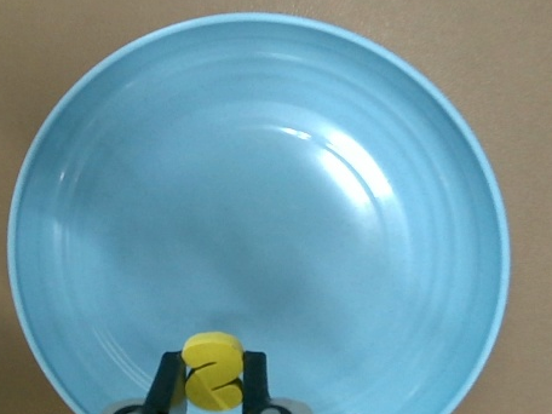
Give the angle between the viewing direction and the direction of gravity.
11°
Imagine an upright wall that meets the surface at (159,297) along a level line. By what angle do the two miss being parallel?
87°
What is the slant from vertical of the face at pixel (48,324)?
59°
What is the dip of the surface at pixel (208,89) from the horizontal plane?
22°
